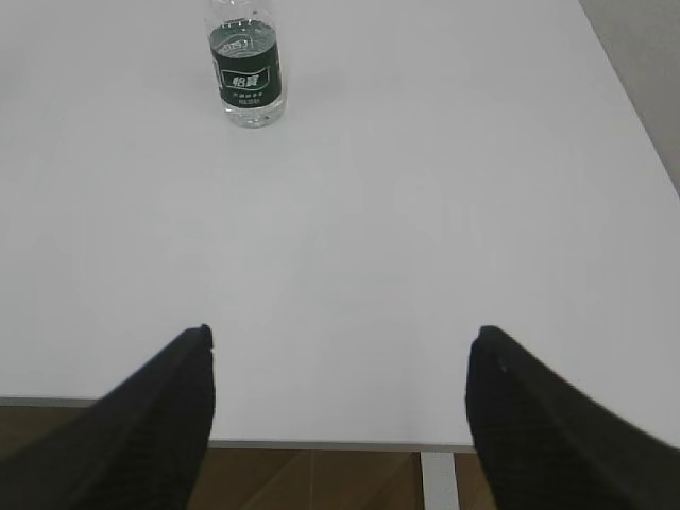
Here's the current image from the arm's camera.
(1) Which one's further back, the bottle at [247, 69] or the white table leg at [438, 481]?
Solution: white table leg
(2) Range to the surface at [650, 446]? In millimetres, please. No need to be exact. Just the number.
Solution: 73
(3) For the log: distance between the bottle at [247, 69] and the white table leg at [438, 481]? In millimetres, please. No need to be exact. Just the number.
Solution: 892
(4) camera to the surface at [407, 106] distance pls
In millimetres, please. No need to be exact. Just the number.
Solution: 539
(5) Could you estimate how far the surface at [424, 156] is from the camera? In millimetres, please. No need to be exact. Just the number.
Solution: 493
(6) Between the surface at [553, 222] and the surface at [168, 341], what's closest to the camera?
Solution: surface at [168, 341]
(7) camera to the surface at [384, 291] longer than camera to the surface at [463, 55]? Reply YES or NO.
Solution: NO
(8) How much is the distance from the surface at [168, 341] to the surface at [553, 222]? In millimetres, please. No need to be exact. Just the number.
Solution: 322
